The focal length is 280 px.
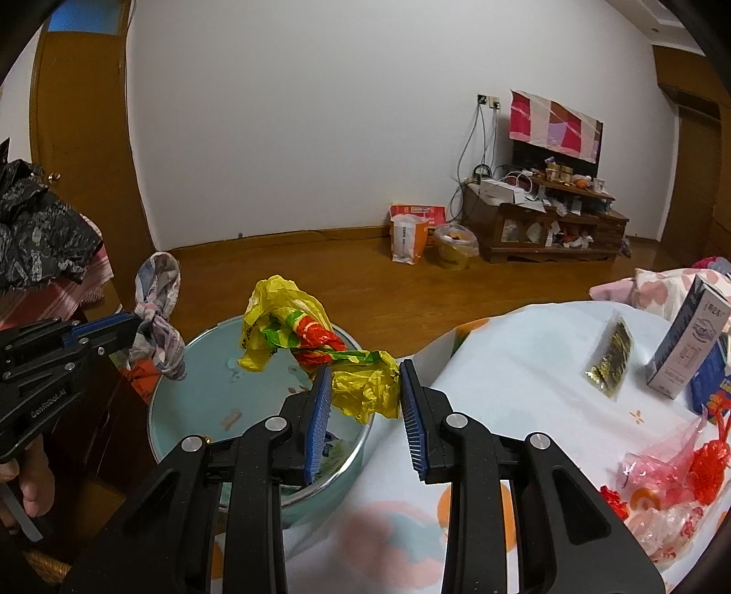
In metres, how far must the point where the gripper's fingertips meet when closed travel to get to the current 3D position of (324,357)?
0.021

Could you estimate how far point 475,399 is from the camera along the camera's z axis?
19.8 cm

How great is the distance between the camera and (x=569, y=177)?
137.8cm

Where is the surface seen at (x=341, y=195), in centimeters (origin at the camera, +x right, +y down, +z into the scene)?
(-13.5, -69.9, 180.8)

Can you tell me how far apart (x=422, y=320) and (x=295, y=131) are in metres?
1.373

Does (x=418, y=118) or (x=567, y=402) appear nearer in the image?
(x=567, y=402)

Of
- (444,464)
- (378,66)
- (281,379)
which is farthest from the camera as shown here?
(378,66)

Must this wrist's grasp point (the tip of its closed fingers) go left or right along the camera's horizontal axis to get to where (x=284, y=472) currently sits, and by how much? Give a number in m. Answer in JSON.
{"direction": "left", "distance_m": 0.021}

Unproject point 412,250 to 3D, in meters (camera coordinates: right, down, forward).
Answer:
(0.298, -0.284, 1.595)

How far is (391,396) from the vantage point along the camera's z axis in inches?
4.30

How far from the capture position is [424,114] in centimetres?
150.5

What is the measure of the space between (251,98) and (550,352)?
1.938 meters

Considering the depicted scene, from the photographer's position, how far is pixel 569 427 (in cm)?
16.1

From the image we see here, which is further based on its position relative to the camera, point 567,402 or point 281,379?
point 281,379

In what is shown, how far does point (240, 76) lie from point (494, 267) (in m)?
2.007

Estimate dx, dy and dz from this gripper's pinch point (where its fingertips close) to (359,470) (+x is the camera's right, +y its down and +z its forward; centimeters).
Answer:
(-0.2, 8.4, 4.4)

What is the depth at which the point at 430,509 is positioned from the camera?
0.131 meters

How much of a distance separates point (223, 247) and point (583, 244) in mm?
2694

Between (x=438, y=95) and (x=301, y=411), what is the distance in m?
1.978

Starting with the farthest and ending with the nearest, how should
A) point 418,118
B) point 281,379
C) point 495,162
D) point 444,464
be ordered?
point 495,162
point 418,118
point 281,379
point 444,464

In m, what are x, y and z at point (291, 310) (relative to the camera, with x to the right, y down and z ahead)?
(-0.035, 0.005, 0.139)

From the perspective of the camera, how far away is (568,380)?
0.195 meters

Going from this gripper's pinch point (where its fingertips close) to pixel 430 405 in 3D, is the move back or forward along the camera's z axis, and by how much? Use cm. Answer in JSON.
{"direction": "back", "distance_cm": 4.4}

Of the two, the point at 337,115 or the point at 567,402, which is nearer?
the point at 567,402

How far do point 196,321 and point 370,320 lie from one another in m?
0.887

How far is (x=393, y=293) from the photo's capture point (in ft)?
4.602

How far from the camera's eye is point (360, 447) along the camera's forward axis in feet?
0.600
